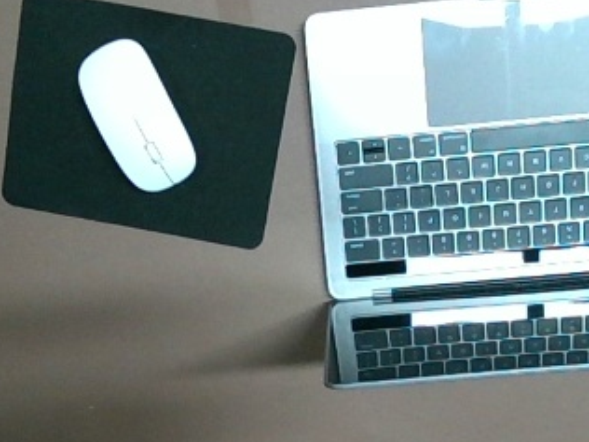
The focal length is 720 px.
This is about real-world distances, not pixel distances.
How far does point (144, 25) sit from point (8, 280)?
22.4 cm

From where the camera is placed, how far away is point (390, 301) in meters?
0.542

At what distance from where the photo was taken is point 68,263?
0.564 meters

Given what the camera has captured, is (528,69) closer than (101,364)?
Yes

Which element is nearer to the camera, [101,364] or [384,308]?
[384,308]

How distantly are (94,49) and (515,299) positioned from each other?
35.6cm

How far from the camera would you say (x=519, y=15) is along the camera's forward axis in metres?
0.527

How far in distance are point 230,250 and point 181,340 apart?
0.268 ft

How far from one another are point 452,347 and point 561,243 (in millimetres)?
188

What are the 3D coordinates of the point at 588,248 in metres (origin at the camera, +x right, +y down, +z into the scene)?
(0.220, 0.021, 0.539)

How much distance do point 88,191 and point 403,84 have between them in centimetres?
25.0

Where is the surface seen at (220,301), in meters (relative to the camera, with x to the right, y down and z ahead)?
(-0.057, 0.063, 0.561)

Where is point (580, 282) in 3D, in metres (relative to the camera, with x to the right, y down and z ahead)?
(0.215, 0.047, 0.539)

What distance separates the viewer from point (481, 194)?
1.767ft

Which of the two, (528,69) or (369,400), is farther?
(369,400)

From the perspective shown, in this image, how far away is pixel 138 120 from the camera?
0.528m

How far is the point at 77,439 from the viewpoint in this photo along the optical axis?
577mm

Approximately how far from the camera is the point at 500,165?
21.10 inches

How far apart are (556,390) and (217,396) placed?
0.268 meters

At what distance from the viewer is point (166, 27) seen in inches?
21.39

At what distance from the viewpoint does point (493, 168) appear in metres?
0.537
